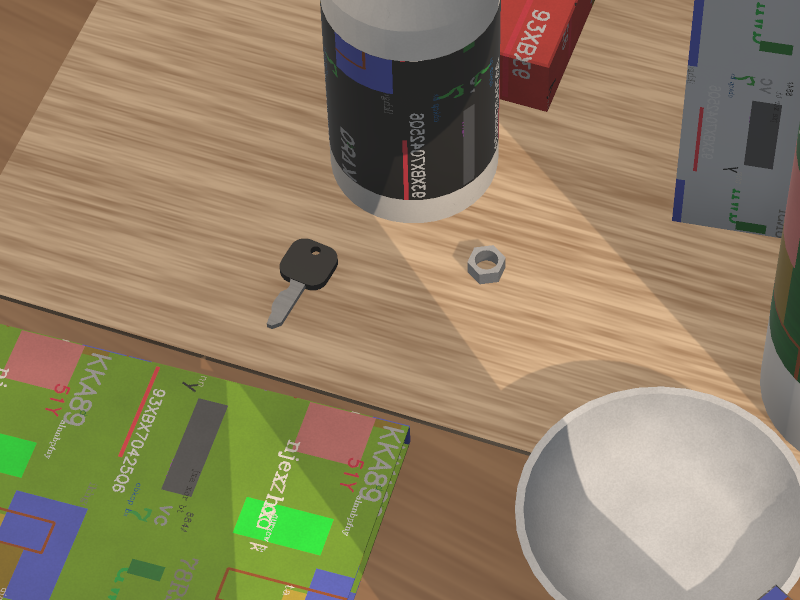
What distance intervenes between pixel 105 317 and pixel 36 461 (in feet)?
0.238

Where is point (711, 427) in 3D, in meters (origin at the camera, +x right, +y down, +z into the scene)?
(0.112, 0.046, 1.001)

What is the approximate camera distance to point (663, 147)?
1.096 metres

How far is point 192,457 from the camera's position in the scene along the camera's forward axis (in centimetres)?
100.7

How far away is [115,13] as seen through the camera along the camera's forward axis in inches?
44.92

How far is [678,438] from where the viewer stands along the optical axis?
3.297ft

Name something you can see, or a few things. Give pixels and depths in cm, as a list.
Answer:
- key (302, 275): 105.9 cm
- nut (486, 256): 106.4 cm

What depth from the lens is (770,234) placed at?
42.04 inches

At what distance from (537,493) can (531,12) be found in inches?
8.46

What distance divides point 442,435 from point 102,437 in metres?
0.125

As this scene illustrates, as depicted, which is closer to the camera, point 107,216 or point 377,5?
point 377,5

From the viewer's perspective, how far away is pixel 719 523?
0.993 meters

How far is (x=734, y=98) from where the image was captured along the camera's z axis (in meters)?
1.006

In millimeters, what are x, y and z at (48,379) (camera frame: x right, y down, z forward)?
(-130, 29, 1028)

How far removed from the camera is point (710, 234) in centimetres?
107.1

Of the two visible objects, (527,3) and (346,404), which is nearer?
(346,404)

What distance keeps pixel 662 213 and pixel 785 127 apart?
0.263 feet

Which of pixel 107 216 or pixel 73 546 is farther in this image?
pixel 107 216
